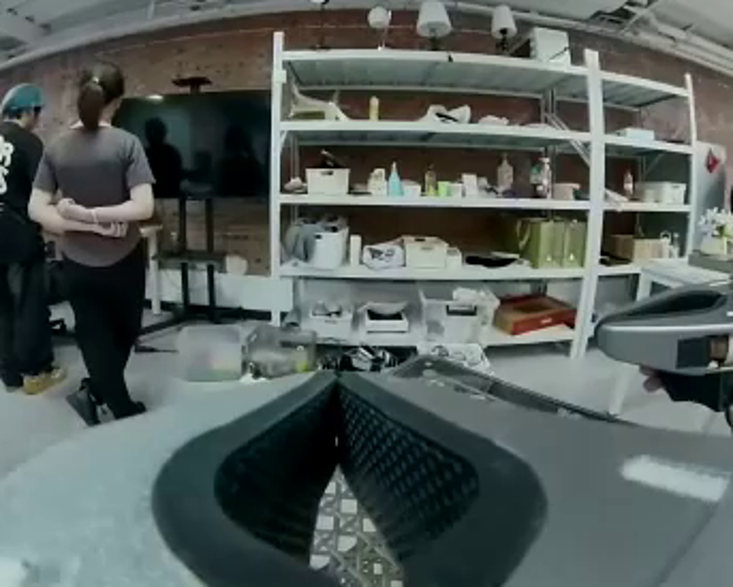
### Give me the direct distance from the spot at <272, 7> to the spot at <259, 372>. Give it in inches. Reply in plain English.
The segment joining the spot at <272, 7> and the spot at <259, 372> has a length of 102.9 inches.

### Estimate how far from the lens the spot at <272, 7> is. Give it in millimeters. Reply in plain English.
The camera is separated from the spot at <272, 7> by 1776 millimeters.

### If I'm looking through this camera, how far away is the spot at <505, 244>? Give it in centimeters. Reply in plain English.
The camera is separated from the spot at <505, 244> by 229.4 centimeters.

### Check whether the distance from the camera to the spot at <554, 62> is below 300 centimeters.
yes

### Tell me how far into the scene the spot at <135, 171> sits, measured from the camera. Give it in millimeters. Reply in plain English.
The camera sees the spot at <135, 171> at a depth of 906 millimeters.

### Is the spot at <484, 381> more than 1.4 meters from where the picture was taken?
no

